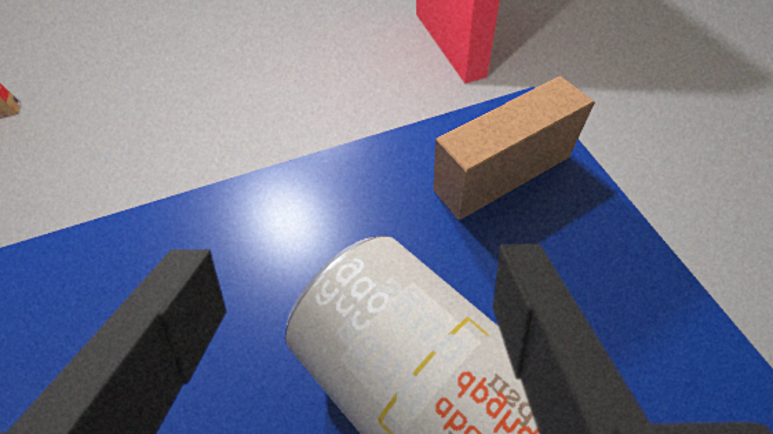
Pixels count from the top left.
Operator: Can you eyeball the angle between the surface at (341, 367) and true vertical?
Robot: roughly 45°
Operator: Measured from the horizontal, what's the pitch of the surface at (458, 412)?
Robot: roughly 12°
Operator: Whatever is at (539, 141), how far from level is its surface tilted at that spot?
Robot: roughly 89°
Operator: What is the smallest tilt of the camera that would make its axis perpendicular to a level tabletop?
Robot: roughly 33°
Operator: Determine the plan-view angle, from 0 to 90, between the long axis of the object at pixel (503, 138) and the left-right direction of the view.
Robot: roughly 31°
